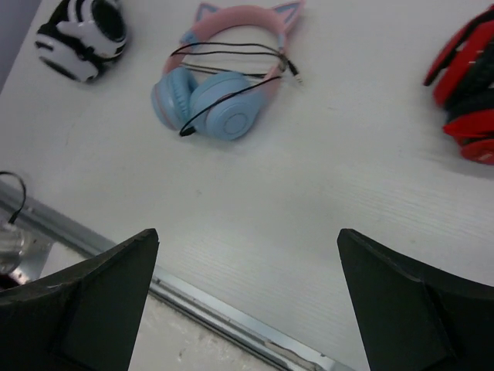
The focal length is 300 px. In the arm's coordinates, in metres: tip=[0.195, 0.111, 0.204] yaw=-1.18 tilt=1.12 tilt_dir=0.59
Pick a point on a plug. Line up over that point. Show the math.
Plug: pixel (296, 75)
Spot straight below the gripper: (320, 250)
Error right in the picture ≈ -0.017 m
Error up in the picture ≈ 0.227 m
Picture right, in the arm's axes = (cos(yaw), sin(yaw)) = (cos(-1.18), sin(-1.18)) = (0.381, -0.925)
Picture up, in the arm's axes = (-sin(yaw), cos(yaw)) = (0.925, 0.381)
Move = error right × picture right + error up × picture up = -0.017 × (0.381, -0.925) + 0.227 × (0.925, 0.381) = (0.203, 0.102) m
New position = tip + move = (0.195, 0.111) + (0.203, 0.102) = (0.398, 0.213) m
Distance to move = √(0.203² + 0.102²) = 0.227 m
Already lined up (within 0.02 m)? 0.227 ≥ 0.02, so no
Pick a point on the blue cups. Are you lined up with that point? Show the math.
Blue cups: pixel (230, 122)
Spot straight below the gripper: (320, 250)
Error right in the picture ≈ -0.090 m
Error up in the picture ≈ 0.152 m
Picture right, in the arm's axes = (cos(yaw), sin(yaw)) = (cos(-1.18), sin(-1.18)) = (0.381, -0.925)
Picture up, in the arm's axes = (-sin(yaw), cos(yaw)) = (0.925, 0.381)
Move = error right × picture right + error up × picture up = -0.090 × (0.381, -0.925) + 0.152 × (0.925, 0.381) = (0.106, 0.141) m
New position = tip + move = (0.195, 0.111) + (0.106, 0.141) = (0.301, 0.252) m
Distance to move = √(0.106² + 0.141²) = 0.176 m
Lined up (within 0.02 m)? 0.176 ≥ 0.02, so no
